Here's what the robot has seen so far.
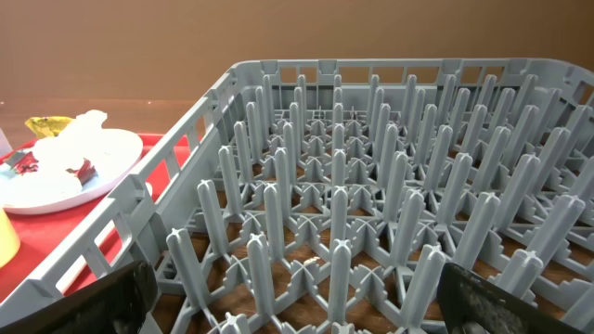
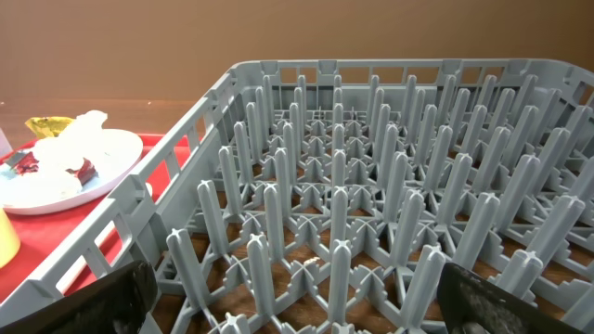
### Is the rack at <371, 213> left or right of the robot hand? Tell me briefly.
Looks like right.

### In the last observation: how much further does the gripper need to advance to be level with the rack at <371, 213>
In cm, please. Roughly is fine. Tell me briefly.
Roughly 19 centimetres ahead of the tips.

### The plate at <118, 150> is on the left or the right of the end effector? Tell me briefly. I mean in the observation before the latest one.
Left, judging by the image.

